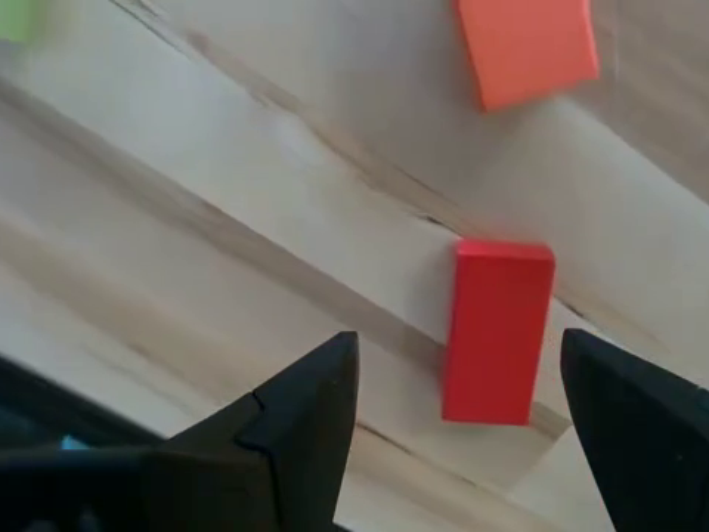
What's the camera depth reading for the orange-red block near <504, 268> in meters? Number only. 0.145
How wide is the orange-red block near <504, 268> from the gripper's point of view in meters? Number only. 0.029
Longest side of the orange-red block near <504, 268> — how long in meters? Number only. 0.062
